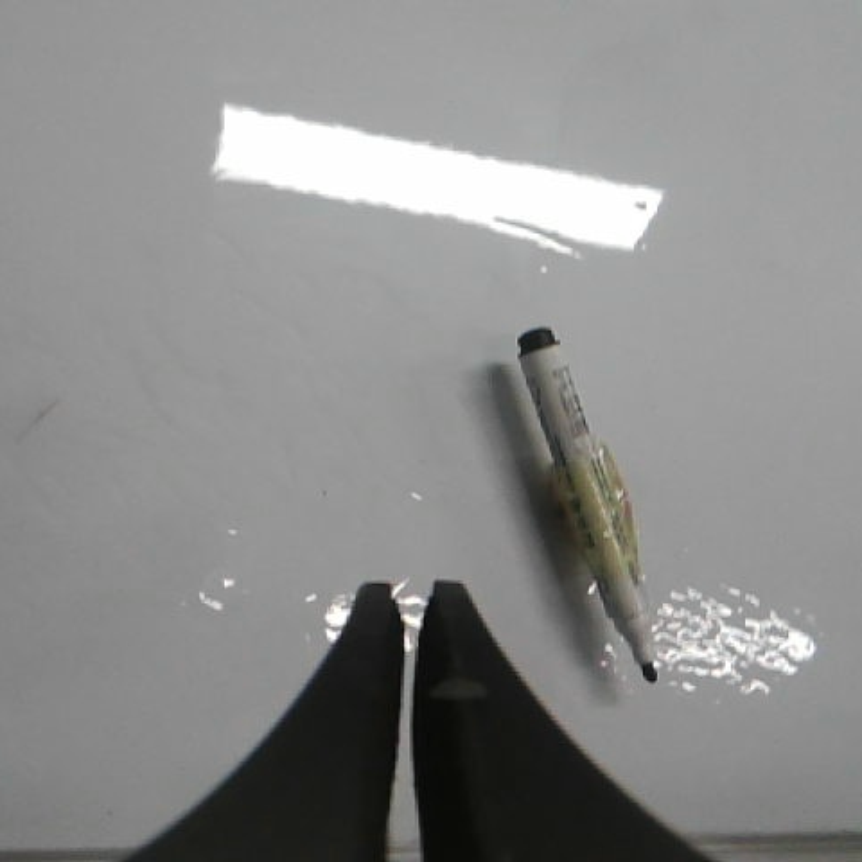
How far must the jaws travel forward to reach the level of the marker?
Approximately 17.3 centimetres
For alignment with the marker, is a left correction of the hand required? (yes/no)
No
